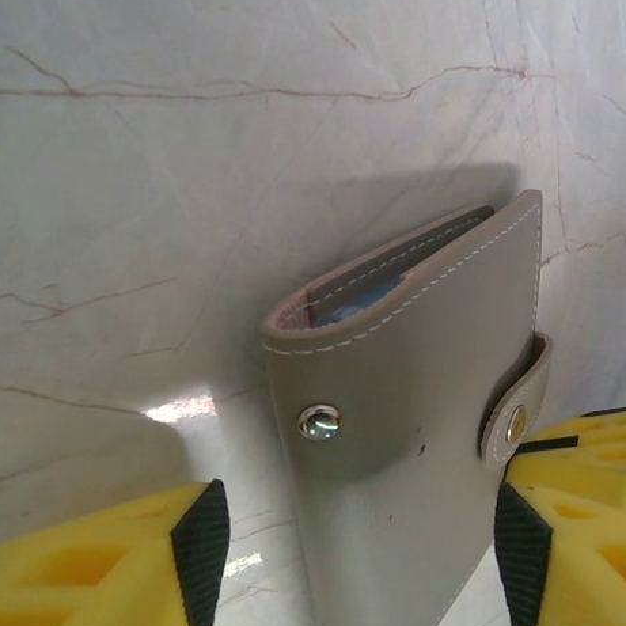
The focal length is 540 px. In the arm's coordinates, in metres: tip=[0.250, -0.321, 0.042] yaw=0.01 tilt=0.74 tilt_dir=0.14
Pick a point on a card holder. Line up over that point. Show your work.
Card holder: pixel (406, 432)
Where the gripper would land: (348, 501)
Gap right in the picture ≈ 0.014 m
Gap up in the picture ≈ 0.008 m
Picture right, in the arm's axes = (cos(yaw), sin(yaw)) = (cos(0.01), sin(0.01)) = (1.000, 0.010)
Picture up, in the arm's axes = (-sin(yaw), cos(yaw)) = (-0.010, 1.000)
Move = gap right × picture right + gap up × picture up = 0.014 × (1.000, 0.010) + 0.008 × (-0.010, 1.000) = (0.014, 0.008) m
Goal = tip + move = (0.250, -0.321) + (0.014, 0.008) = (0.264, -0.313) m
Length of the move = √(0.014² + 0.008²) = 0.016 m
Lined up already (within 0.02 m)? 0.016 < 0.02, so yes
